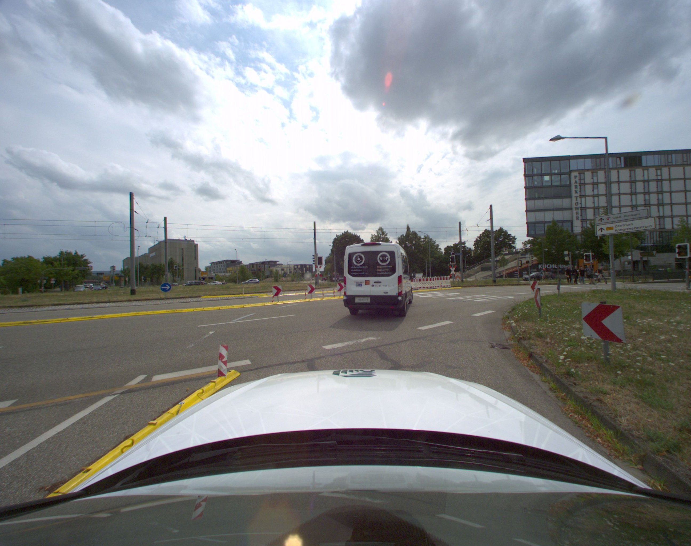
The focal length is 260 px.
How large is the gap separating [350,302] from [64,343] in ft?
23.1

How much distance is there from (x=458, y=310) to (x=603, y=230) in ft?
45.0

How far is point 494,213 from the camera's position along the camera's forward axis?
28272 mm

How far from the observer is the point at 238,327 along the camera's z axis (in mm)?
7456

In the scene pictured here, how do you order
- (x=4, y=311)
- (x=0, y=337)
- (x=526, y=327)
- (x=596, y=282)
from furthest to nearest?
1. (x=596, y=282)
2. (x=4, y=311)
3. (x=0, y=337)
4. (x=526, y=327)

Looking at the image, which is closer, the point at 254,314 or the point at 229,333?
the point at 229,333

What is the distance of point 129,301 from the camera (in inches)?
578

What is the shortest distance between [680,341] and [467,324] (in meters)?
3.74

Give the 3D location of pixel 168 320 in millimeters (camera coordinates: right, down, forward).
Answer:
(-6076, 1624, 8635)

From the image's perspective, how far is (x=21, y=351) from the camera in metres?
5.32

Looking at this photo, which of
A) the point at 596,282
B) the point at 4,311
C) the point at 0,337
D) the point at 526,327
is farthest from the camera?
the point at 596,282

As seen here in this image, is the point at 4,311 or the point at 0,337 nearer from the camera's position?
the point at 0,337

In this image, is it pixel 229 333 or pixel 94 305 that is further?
pixel 94 305

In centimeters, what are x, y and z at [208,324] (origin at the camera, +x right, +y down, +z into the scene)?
(-429, 158, 783)

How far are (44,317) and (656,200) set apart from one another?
10017cm

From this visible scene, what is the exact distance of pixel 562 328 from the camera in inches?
212

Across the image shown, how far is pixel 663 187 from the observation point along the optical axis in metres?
61.4

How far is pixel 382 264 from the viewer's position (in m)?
8.13

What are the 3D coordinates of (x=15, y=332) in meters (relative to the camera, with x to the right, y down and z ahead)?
(-9.51, 1.70, 7.33)

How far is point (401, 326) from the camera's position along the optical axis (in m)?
7.24

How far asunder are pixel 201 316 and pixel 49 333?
11.8 ft

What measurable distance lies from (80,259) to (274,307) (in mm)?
99819

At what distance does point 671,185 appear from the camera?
61082 mm
